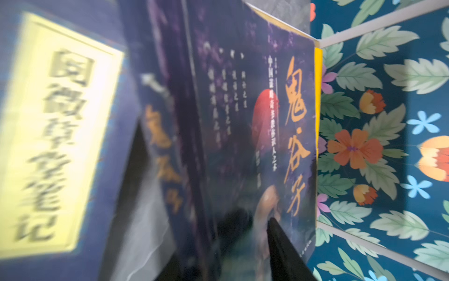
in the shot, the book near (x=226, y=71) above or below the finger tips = above
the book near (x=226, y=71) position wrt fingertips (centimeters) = 0 left, 8 up, 2 forward
